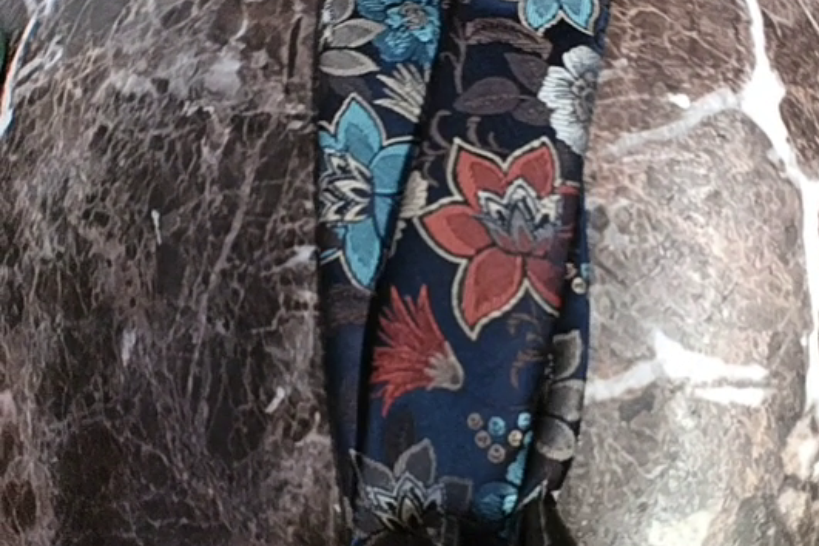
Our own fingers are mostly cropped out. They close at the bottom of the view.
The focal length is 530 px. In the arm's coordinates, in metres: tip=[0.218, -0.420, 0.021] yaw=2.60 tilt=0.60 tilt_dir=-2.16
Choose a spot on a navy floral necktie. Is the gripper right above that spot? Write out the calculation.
Navy floral necktie: at (478, 233)
Going straight down, the gripper lands at: (492, 519)
Offset right in the image: about -0.002 m
Offset up in the image: about 0.058 m
Image right, in the arm's axes = (cos(yaw), sin(yaw)) = (cos(2.60), sin(2.60)) = (-0.857, 0.516)
Image up, in the arm's axes = (-sin(yaw), cos(yaw)) = (-0.516, -0.857)
Move = offset right * image right + offset up * image up = -0.002 * (-0.857, 0.516) + 0.058 * (-0.516, -0.857) = (-0.028, -0.051) m
Target = tip + move = (0.218, -0.420) + (-0.028, -0.051) = (0.190, -0.471) m
Length of the move = sqrt((-0.028)^2 + (-0.051)^2) = 0.058 m
Lined up (within 0.02 m)? 0.058 >= 0.02, so no
